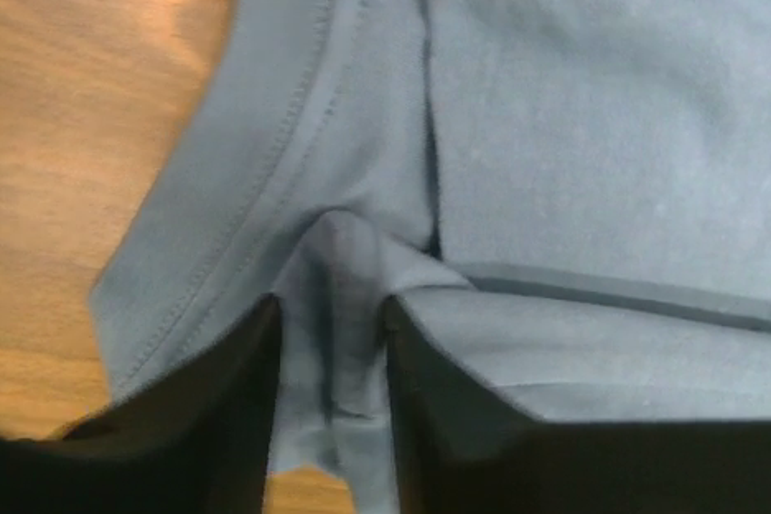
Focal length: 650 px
Query: With respect to the gripper, is the cloth at (544, 89) located on the left or on the right? Tell me briefly.
Result: Right, as far as I can tell.
Query: gripper pushed 2 cm where it points... still short of the cloth at (544, 89)? True or false?
Result: True.
